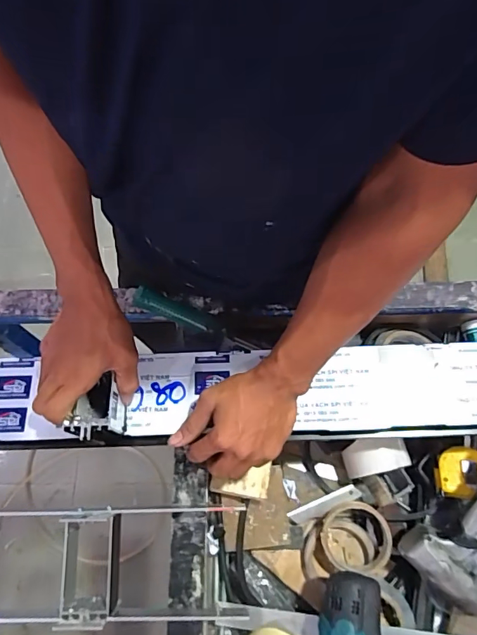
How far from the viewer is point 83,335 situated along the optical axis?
1.555 feet

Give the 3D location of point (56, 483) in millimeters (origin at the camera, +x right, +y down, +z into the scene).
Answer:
(-529, 483, 1292)

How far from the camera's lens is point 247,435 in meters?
0.478

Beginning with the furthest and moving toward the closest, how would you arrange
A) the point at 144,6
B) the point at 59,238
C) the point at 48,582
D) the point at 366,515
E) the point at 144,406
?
the point at 48,582 > the point at 366,515 > the point at 144,406 > the point at 59,238 > the point at 144,6

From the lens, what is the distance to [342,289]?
0.389m

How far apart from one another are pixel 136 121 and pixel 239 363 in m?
0.331

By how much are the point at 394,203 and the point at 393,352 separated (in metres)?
0.273

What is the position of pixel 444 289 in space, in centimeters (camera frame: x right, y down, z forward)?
(29.7, -4.0, 64.0)

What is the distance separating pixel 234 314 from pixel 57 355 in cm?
25.3

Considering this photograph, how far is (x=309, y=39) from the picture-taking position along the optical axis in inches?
8.42

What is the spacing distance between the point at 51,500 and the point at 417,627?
3.470ft

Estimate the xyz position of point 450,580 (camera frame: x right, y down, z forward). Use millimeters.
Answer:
(255, 316, 535)

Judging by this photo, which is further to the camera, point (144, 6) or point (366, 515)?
point (366, 515)

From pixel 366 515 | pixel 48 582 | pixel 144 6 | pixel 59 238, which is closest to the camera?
pixel 144 6

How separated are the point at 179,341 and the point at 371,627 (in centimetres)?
41.4

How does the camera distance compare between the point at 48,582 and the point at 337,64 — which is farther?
the point at 48,582

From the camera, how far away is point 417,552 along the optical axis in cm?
54.6

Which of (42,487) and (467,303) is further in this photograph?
(42,487)

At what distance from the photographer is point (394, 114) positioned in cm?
25.5

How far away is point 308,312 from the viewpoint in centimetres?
42.9

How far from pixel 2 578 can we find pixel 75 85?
1.386 metres

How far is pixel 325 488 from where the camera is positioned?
0.622m

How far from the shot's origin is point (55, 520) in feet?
4.218
